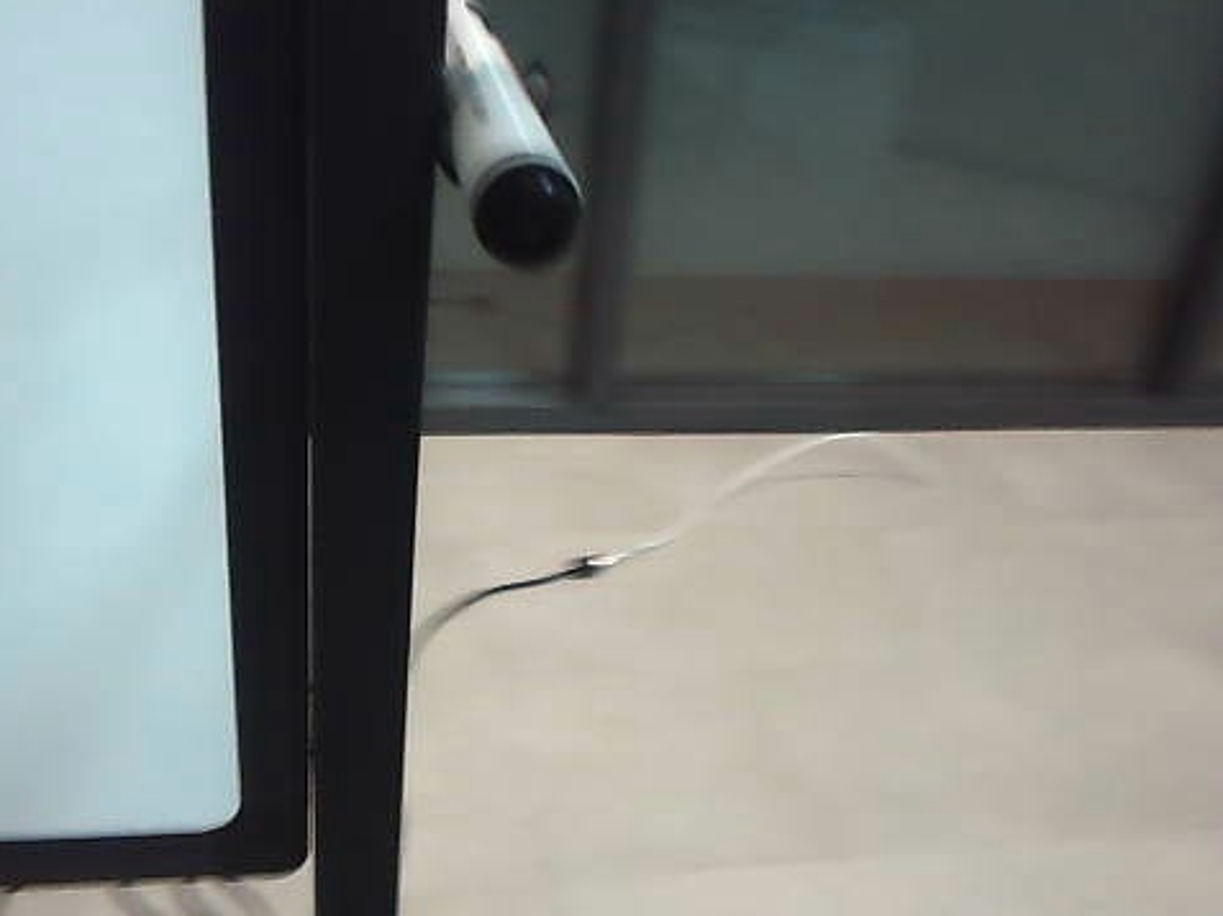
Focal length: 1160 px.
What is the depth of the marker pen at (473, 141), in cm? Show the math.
Real size: about 1.7 cm
Edges: (438, 161), (540, 107)
Size in the image = sqrt((540 - 438)^2 + (161 - 107)^2) = 115 px
Distance from the camera = focal length * real size / size in the image = 1160 * 1.7 / 115 = 17.1 cm
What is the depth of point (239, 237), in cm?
19.9
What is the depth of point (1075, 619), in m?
1.648
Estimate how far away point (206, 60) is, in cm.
18.5
